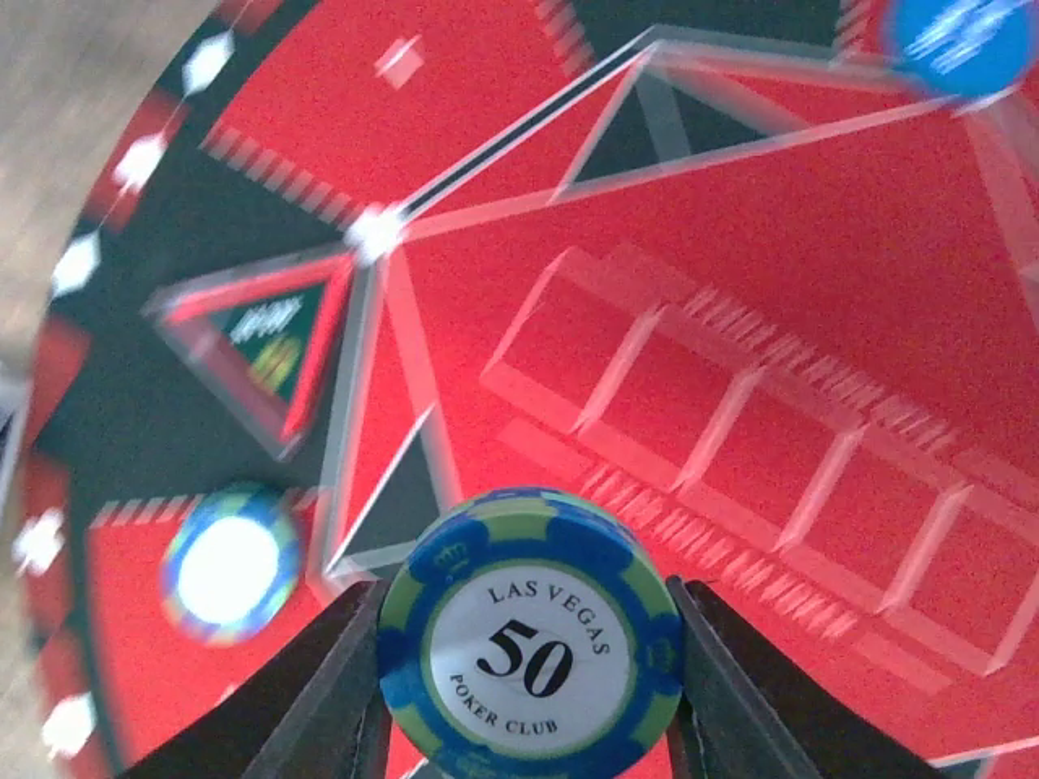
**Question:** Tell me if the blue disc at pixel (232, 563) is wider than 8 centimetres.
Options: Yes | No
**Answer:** No

